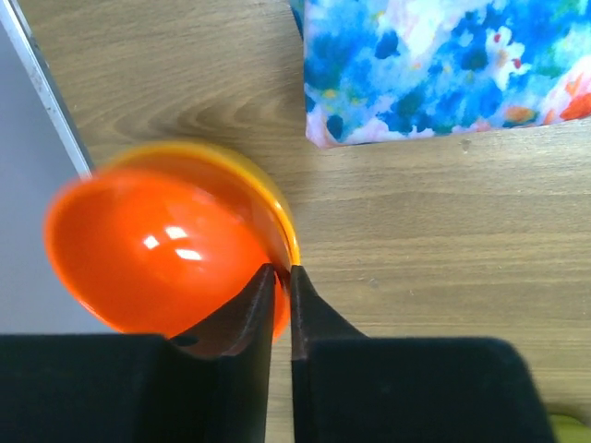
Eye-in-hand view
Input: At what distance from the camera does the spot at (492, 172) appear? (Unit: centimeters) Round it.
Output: 20 centimeters or so.
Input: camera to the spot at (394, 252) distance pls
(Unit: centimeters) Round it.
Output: It's about 24 centimeters away.
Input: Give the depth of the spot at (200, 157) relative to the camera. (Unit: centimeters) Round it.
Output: Somewhere near 17 centimeters.
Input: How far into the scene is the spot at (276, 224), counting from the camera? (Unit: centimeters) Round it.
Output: I'd estimate 17 centimeters.
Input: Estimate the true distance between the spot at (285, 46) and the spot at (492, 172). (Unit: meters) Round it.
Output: Roughly 0.13 meters in a straight line.
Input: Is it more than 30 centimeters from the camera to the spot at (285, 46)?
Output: no
